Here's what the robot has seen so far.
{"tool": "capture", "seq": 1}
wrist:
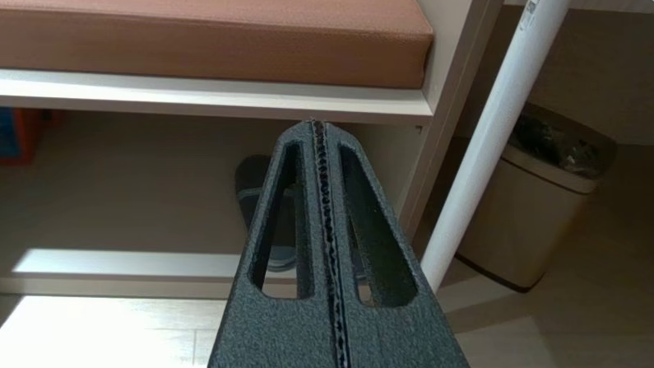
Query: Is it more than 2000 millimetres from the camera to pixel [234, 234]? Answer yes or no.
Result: no
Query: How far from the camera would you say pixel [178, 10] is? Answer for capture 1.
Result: 620 millimetres
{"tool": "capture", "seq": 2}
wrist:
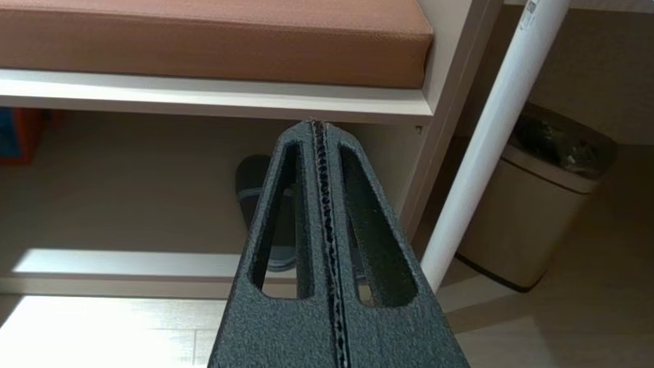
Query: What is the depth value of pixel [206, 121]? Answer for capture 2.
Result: 1146 millimetres
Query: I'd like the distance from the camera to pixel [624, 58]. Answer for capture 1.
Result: 1321 millimetres
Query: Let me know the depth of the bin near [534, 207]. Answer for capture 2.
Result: 911 millimetres
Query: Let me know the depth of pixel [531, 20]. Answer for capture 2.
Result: 536 millimetres
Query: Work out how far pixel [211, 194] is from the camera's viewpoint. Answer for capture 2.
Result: 1006 millimetres
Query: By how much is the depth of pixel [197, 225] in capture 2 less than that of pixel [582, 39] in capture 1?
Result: 317 millimetres
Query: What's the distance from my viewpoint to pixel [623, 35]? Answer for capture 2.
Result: 1276 millimetres
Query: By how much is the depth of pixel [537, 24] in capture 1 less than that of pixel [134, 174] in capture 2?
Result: 471 millimetres
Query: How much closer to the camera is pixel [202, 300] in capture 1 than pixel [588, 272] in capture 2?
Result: 193 millimetres
